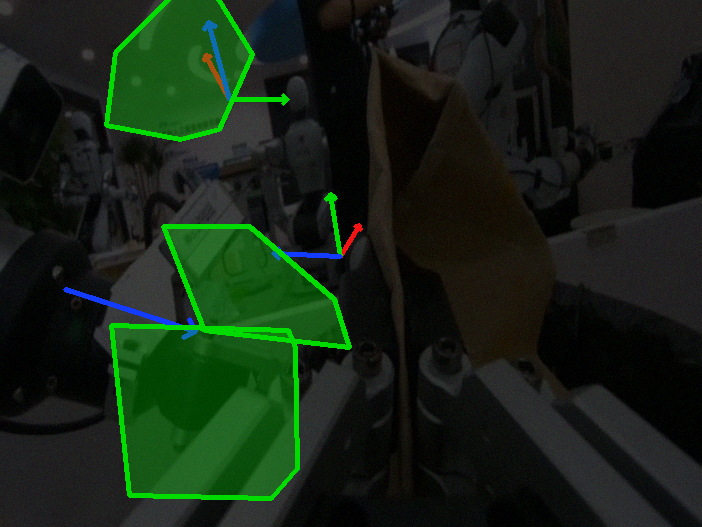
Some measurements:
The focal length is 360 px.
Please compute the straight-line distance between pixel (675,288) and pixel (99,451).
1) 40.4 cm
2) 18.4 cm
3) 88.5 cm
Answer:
3
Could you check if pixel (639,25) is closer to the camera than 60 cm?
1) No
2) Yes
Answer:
1
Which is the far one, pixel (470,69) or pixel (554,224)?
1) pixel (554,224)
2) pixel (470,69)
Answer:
1
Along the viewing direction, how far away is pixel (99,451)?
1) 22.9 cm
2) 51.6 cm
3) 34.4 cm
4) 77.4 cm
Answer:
2
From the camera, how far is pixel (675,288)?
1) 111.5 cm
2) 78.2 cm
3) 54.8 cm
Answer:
3
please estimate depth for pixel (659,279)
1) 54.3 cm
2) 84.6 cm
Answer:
1
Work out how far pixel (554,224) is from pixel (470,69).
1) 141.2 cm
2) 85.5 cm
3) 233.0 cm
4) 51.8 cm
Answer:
4
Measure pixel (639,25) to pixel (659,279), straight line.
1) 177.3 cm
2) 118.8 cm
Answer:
2
